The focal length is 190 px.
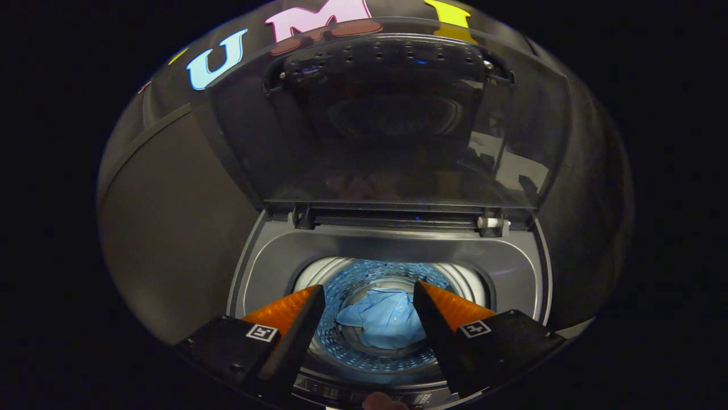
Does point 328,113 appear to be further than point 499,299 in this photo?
No

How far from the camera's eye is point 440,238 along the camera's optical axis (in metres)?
0.21

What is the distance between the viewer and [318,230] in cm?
22.7

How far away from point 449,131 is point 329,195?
0.488 feet

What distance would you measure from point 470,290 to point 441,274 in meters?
0.06

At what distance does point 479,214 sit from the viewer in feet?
0.67

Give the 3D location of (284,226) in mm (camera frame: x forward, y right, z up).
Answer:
(235, -113, -22)

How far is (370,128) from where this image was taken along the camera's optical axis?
0.14 meters

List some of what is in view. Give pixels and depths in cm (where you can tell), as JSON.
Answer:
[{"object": "dark panel", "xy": [170, 227]}, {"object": "control panel", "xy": [341, 393]}, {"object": "top-loading washing machine", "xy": [515, 267], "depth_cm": 16.8}, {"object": "light blue shirt", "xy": [384, 319]}, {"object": "perforated drum", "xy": [364, 273]}]

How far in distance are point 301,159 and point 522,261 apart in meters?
0.29

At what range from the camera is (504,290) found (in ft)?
0.57

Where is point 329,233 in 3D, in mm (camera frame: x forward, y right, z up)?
(224, -47, -29)

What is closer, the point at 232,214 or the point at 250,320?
the point at 250,320

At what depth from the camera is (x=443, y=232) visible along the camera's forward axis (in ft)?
0.69

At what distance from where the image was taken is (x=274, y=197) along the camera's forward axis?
0.23m

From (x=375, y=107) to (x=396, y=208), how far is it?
12.8 centimetres

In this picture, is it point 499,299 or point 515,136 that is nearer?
point 515,136

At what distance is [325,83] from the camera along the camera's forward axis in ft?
0.35
